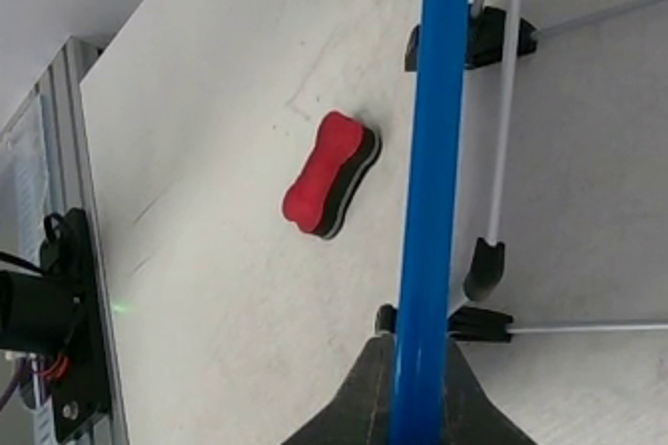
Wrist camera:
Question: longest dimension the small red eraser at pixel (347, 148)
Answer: I'd say 7.1 centimeters.

